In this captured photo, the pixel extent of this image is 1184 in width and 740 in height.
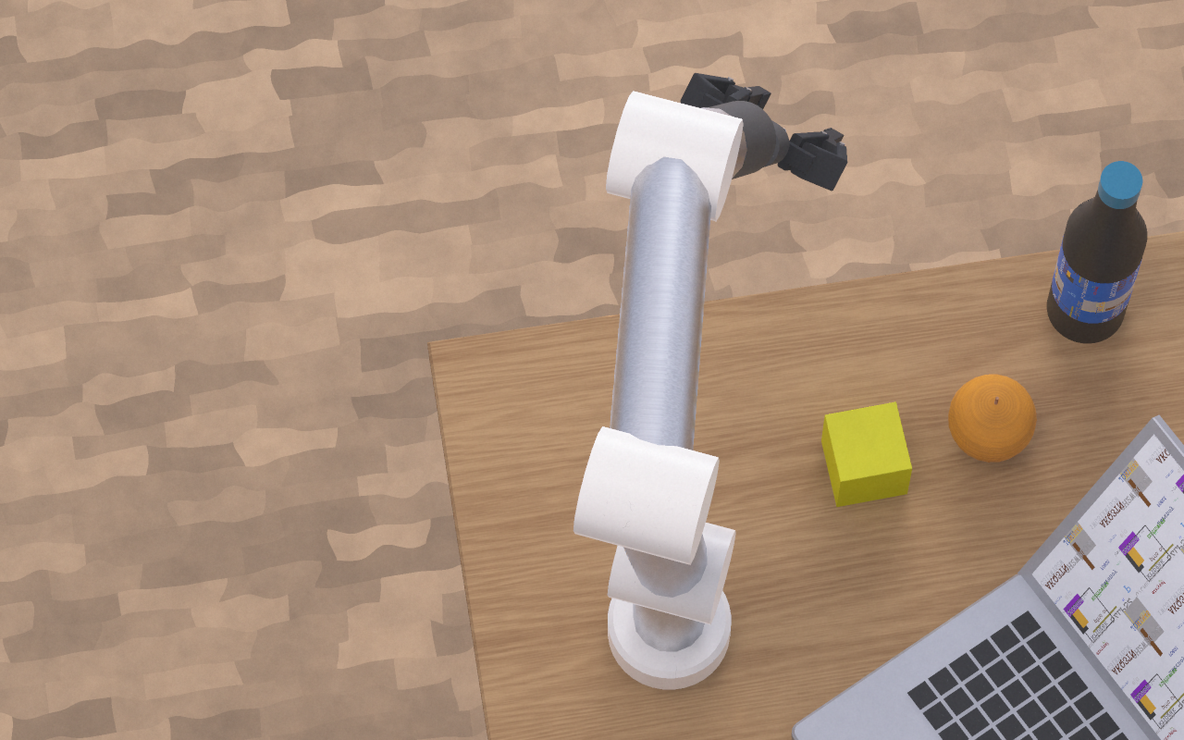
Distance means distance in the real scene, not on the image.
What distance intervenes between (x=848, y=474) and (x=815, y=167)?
0.28 meters

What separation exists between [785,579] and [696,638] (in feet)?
0.32

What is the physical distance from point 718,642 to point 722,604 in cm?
2.9

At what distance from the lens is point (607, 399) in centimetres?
302.9

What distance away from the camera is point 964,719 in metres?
2.92

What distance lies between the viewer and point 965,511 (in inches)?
117.84

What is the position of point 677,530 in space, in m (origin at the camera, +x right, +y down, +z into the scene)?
(0.052, 0.098, 2.447)

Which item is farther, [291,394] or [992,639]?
[291,394]

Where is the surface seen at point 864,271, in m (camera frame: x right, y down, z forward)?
(0.266, -0.096, 3.901)

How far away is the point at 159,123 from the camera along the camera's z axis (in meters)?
3.96

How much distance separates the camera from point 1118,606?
2899 millimetres

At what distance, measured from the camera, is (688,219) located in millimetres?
2574

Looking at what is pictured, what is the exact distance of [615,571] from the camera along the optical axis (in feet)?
9.15

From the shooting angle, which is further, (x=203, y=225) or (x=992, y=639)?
(x=203, y=225)

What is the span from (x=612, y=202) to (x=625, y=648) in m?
1.08

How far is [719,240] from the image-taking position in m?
3.92
